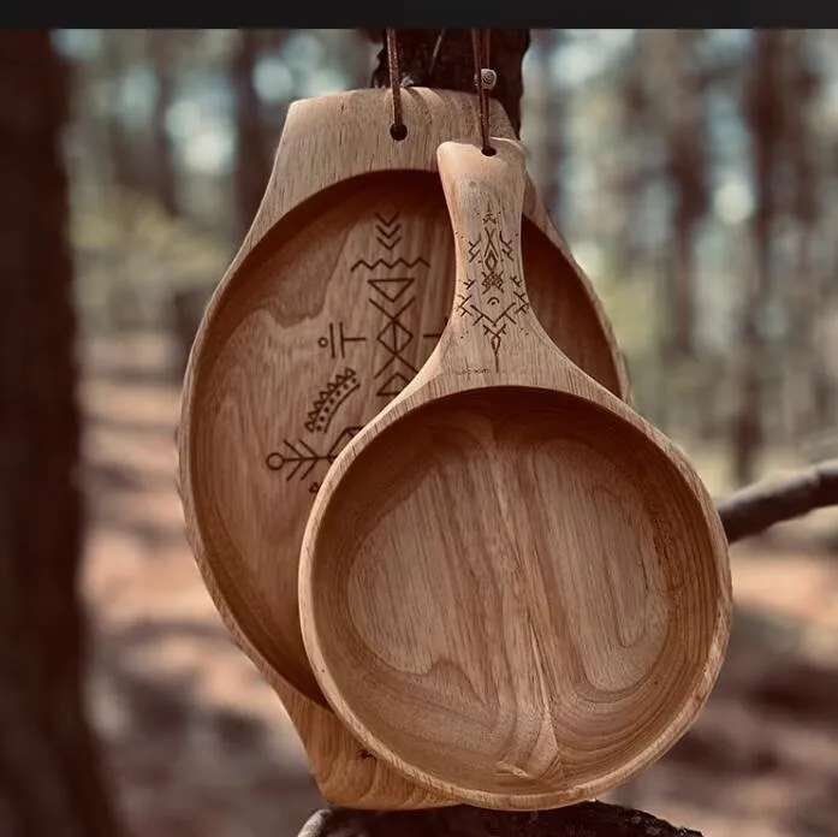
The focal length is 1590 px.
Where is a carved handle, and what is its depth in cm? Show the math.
Position in the image: (487, 249)
Endpoints: (489, 367), (492, 141)
Size in the image = √((492 − 489)² + (367 − 141)²) = 226 px
Real size ≈ 8.4 cm
Distance = focal length × real size ÷ size in the image = 1590 × 8.4 ÷ 226 = 59.1 cm
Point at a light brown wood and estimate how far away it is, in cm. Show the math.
Position in the image: (334, 370)
Endpoints: (322, 791), (406, 94)
Size in the image = √((406 − 322)² + (791 − 94)²) = 702 px
Real size ≈ 27.9 cm
Distance = focal length × real size ÷ size in the image = 1590 × 27.9 ÷ 702 = 63.2 cm
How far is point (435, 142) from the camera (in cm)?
62.3
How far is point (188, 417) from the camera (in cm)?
61.7
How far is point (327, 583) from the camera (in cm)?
59.4
